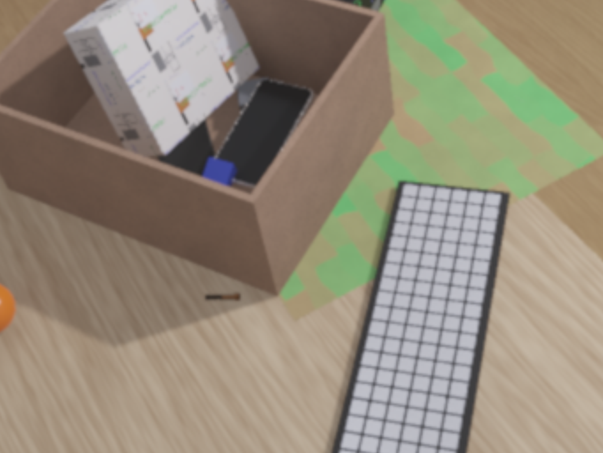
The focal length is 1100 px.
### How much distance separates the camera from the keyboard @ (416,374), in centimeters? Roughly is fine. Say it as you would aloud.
One hundred fifteen centimetres

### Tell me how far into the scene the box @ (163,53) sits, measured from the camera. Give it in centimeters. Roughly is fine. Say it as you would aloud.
One hundred twenty-eight centimetres

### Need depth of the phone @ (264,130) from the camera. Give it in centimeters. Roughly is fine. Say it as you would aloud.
One hundred thirty-four centimetres

